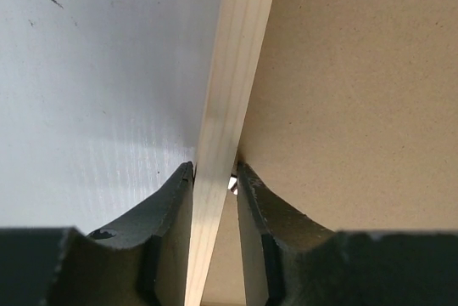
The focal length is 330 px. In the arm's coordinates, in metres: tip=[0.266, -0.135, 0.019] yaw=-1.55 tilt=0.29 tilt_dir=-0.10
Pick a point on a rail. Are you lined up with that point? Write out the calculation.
Rail: at (243, 33)
Where the gripper would land: (210, 178)
Error right in the picture ≈ 0.011 m
Error up in the picture ≈ 0.069 m
Picture right, in the arm's axes = (cos(yaw), sin(yaw)) = (cos(-1.55), sin(-1.55)) = (0.021, -1.000)
Picture up, in the arm's axes = (-sin(yaw), cos(yaw)) = (1.000, 0.021)
Move = error right × picture right + error up × picture up = 0.011 × (0.021, -1.000) + 0.069 × (1.000, 0.021) = (0.069, -0.010) m
Target = tip + move = (0.266, -0.135) + (0.069, -0.010) = (0.335, -0.145) m
Distance to move = √(0.069² + (-0.010)²) = 0.070 m
Lined up (within 0.02 m)? 0.070 ≥ 0.02, so no
